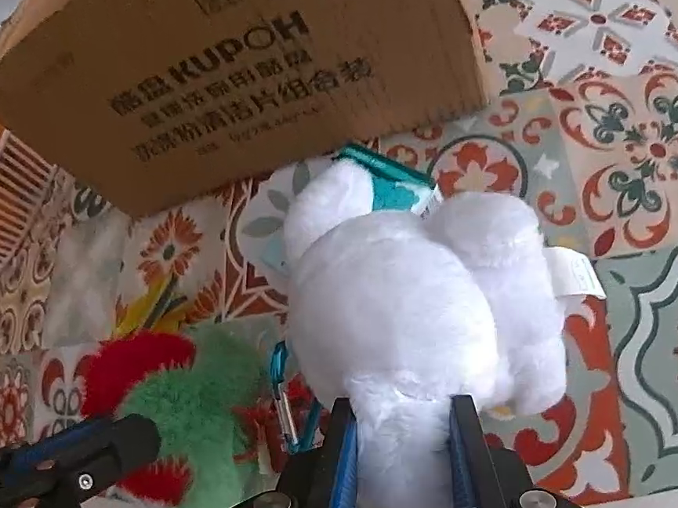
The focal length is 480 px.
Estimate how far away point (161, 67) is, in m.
0.170
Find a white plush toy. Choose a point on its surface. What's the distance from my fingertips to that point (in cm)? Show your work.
Where the fingertips would meet: pixel (404, 420), depth ≈ 12.9 cm
White plush toy: pixel (408, 310), depth ≈ 11.7 cm
Forward = object depth - fingertip depth = 11.7 - 12.9 = -1.2 cm
Right of the fingertips ≈ 0.1 cm
Down from the fingertips ≈ -3.1 cm
Total distance = √(forward² + right² + down²) = √((-1.2)² + 0.1² + (-3.1)²) = 3.3 cm
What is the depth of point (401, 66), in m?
0.193
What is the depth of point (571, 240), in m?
0.201
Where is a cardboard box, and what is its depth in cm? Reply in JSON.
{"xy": [265, 10], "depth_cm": 15.4}
